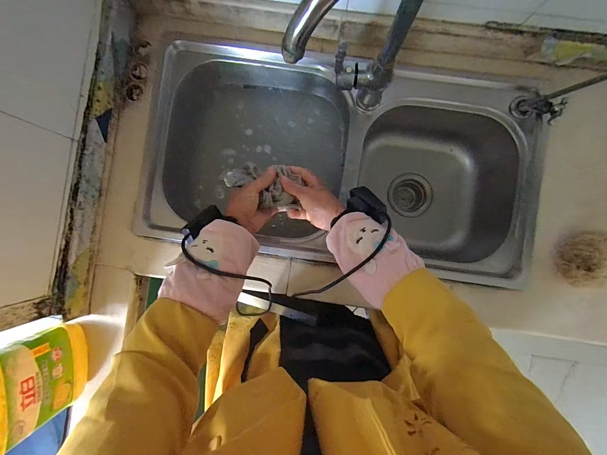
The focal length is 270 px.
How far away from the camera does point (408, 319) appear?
1.070ft

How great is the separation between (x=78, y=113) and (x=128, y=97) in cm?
10.5

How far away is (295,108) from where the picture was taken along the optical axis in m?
0.630

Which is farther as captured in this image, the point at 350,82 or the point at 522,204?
the point at 522,204

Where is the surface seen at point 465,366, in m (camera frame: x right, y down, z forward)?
(0.144, 0.123, 0.241)

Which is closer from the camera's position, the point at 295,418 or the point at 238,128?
the point at 295,418

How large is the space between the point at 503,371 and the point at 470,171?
536mm

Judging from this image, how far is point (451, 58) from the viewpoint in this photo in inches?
20.47

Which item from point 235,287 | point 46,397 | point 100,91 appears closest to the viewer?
point 235,287

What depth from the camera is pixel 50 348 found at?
457mm

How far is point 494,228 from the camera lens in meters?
0.576

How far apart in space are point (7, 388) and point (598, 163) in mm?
1078

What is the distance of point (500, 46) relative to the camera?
501 mm

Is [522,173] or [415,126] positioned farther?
[415,126]

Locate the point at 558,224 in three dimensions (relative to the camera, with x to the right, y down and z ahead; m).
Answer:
(0.513, -0.006, 0.549)

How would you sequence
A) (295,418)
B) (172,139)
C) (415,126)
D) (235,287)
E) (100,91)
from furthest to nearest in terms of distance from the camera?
1. (415,126)
2. (172,139)
3. (100,91)
4. (235,287)
5. (295,418)

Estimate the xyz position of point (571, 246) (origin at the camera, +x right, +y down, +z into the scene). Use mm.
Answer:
(486, 35, 494)

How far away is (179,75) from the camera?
22.11 inches

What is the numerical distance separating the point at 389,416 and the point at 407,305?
123mm

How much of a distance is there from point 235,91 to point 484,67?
20.16 inches

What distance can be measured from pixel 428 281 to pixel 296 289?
28.2 centimetres

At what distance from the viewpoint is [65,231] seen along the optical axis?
18.93 inches

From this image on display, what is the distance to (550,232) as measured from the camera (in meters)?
0.537
